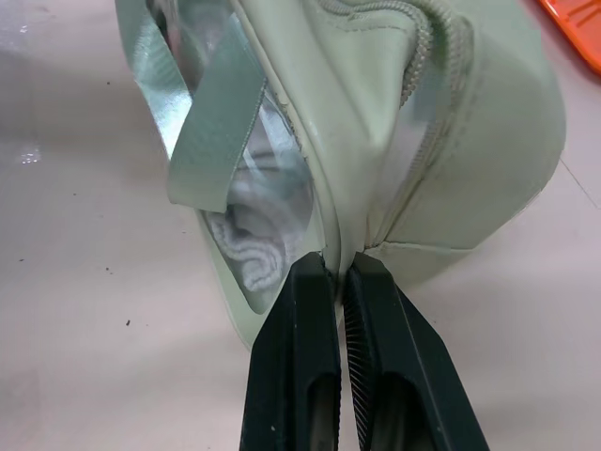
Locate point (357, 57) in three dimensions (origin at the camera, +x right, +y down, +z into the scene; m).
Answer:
(0.014, -0.037, 0.082)

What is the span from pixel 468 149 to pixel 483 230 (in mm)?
45

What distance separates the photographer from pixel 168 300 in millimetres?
204

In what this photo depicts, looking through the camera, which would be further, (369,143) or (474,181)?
(474,181)

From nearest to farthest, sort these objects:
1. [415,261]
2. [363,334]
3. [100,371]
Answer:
[363,334], [415,261], [100,371]

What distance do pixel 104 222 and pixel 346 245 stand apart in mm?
189

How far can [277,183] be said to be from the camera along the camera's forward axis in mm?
146

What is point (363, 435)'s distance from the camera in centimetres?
7.1

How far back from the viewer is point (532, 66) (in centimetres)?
8.2

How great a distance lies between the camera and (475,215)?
0.111 meters

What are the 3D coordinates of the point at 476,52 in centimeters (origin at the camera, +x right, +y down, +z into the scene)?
(3.8, -3.6, 7.7)

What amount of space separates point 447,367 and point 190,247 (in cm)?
18.0

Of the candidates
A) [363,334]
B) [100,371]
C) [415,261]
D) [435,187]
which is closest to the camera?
[363,334]

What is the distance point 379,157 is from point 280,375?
46 mm

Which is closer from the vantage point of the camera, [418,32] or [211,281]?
[418,32]

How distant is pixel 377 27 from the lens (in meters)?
0.081

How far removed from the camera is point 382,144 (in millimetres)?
75

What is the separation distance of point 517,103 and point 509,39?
14 mm

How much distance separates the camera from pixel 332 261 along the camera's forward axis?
8.4cm

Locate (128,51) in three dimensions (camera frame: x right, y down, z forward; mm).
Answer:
(-84, -87, 185)

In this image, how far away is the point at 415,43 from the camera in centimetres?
7.8

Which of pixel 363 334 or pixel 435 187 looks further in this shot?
pixel 435 187

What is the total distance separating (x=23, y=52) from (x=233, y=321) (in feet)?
0.888
